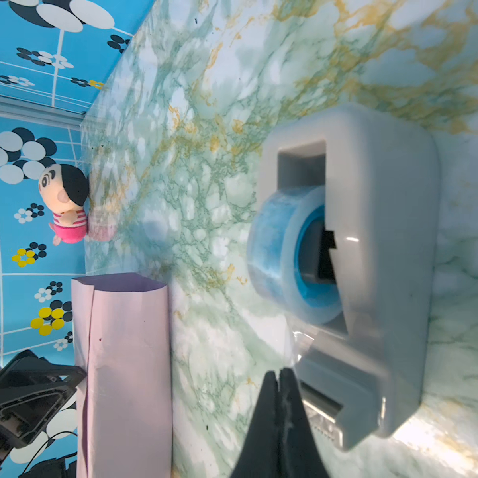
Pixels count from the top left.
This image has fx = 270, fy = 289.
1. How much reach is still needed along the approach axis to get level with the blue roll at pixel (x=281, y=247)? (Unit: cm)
1.0 cm
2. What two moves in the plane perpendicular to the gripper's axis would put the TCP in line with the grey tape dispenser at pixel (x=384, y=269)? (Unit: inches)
1.4 in to the right, 1.6 in up
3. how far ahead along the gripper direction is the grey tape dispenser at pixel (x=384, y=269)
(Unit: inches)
0.3 in
